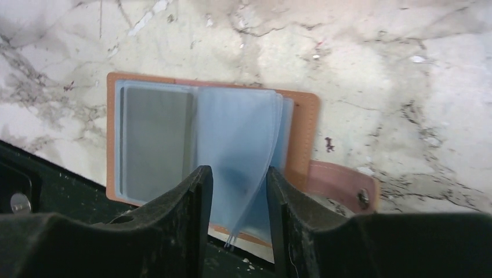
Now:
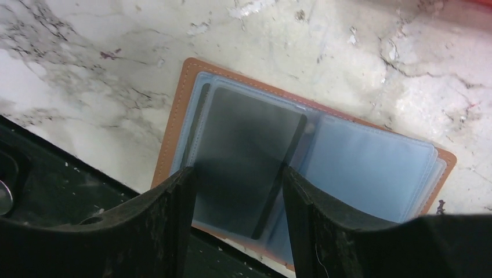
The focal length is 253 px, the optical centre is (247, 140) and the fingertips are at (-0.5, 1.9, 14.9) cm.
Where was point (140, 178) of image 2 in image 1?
[103, 174]
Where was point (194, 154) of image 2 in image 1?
[125, 145]
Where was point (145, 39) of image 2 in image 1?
[85, 70]
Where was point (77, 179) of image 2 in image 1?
[68, 184]
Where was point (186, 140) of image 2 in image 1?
[119, 135]
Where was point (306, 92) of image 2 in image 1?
[190, 74]
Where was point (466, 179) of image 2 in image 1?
[341, 111]
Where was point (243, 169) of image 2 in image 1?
[162, 147]
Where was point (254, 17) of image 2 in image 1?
[143, 31]
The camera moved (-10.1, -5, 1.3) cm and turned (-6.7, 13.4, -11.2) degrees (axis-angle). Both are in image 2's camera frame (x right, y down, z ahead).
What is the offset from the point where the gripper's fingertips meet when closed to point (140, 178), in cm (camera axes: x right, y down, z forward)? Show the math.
Same point in image 1: (103, 174)
Lens distortion: small
Corrected for the turn = (103, 174) rotated by (6.7, -13.4, 11.2) degrees = (10, 107)
Disparity in x = 10 - 140 = -130 px
Pixels from centre = 10 - 247 = -237 px
Depth = (focal length * move right - pixels from centre * move ahead) / disparity = (253 * (-10.1) - (-237) * 1.3) / (-130) = (-2555.3 - (-308.1)) / (-130) = -2247.2 / (-130) = 17.3 cm
Right of the camera = (x - centre x) * depth / focal length = (140 - 247) * 17.3 / 253 = -7.3 cm
Down from the camera = (y - centre y) * depth / focal length = (178 - 140) * 17.3 / 253 = 2.6 cm
Offset = (right, down, depth) - fingertips = (-7.3, 2.6, 17.3) - (-0.5, 1.9, 14.9) = (-6.8, 0.7, 2.4) cm
Between the fingers? no
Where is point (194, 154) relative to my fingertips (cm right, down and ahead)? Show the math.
Same point in image 1: (125, 145)
Lens distortion: small
Corrected for the turn = (125, 145) rotated by (6.7, -13.4, 11.2) degrees = (44, 79)
Disparity in x = 44 - 194 = -150 px
Pixels from centre = 44 - 247 = -203 px
Depth = (focal length * move right - pixels from centre * move ahead) / disparity = (253 * (-10.1) - (-203) * 1.3) / (-150) = (-2555.3 - (-263.9)) / (-150) = -2291.4 / (-150) = 15.3 cm
Right of the camera = (x - centre x) * depth / focal length = (194 - 247) * 15.3 / 253 = -3.2 cm
Down from the camera = (y - centre y) * depth / focal length = (154 - 140) * 15.3 / 253 = 0.8 cm
Offset = (right, down, depth) - fingertips = (-3.2, 0.8, 15.3) - (-0.5, 1.9, 14.9) = (-2.7, -1.1, 0.4) cm
Between the fingers? maybe
